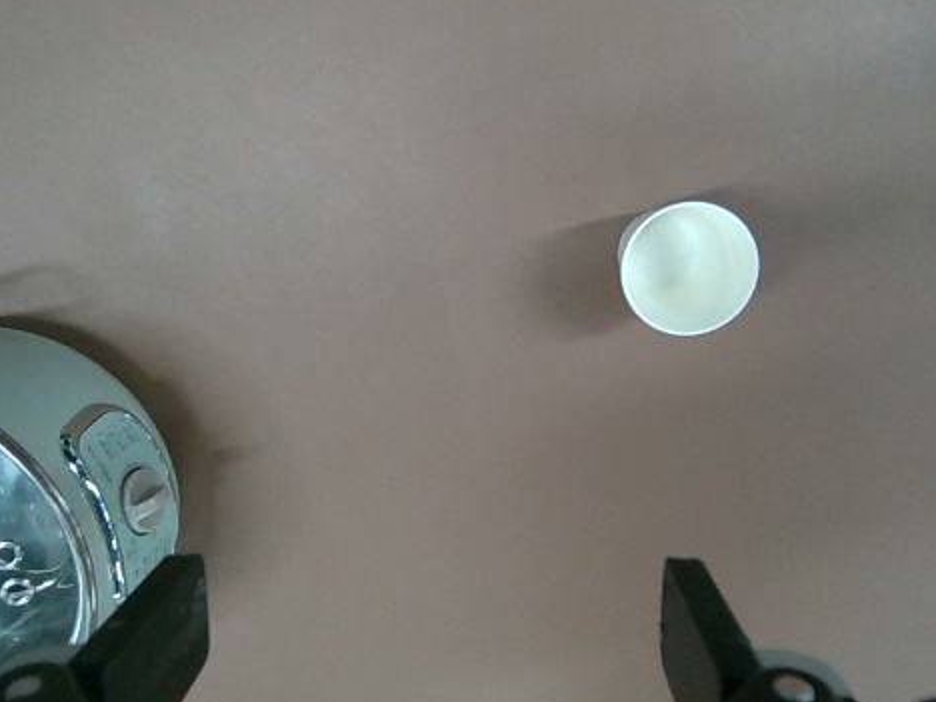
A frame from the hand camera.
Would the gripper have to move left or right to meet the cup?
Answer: right
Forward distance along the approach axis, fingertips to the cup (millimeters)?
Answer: 361 mm
